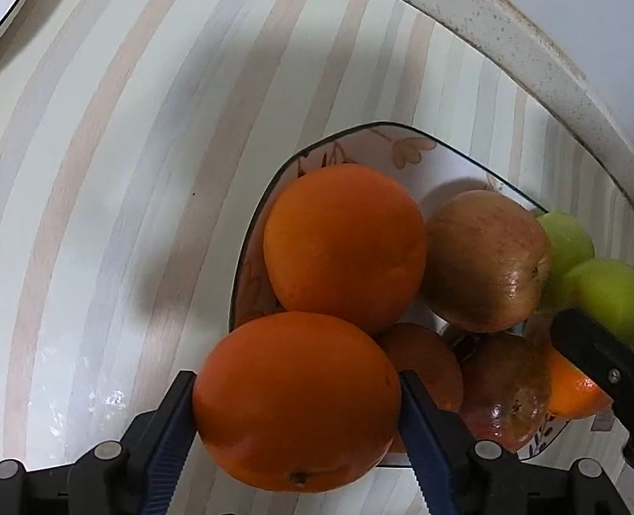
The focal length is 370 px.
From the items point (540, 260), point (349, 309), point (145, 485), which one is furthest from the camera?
point (540, 260)

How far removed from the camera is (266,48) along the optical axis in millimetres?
167

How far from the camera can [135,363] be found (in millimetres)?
145

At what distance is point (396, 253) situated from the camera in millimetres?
118

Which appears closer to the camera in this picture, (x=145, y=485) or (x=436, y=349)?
(x=145, y=485)

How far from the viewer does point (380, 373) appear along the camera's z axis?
9.6 cm

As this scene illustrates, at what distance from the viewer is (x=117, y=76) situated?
0.464 feet

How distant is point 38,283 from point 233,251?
0.300 feet

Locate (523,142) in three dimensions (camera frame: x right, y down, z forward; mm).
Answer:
(150, -85, 231)

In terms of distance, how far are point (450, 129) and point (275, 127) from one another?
0.108 metres

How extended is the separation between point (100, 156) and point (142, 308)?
7.1 cm

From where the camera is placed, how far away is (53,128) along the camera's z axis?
13.1 cm

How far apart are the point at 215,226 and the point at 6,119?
4.74 inches

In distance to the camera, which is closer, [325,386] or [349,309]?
[325,386]

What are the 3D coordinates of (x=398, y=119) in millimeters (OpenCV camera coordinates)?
(45, -76, 193)

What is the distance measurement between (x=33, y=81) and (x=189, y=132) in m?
0.089

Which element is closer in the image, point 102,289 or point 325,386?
point 325,386

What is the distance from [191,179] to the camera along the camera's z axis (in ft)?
0.508

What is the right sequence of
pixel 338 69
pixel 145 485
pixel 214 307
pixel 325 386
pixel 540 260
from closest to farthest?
pixel 145 485 < pixel 325 386 < pixel 540 260 < pixel 214 307 < pixel 338 69

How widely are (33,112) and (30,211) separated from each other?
0.159ft

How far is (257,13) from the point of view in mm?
165

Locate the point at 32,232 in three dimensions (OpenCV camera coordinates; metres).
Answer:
(-0.124, -0.013, 0.128)

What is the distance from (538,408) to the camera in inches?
5.66
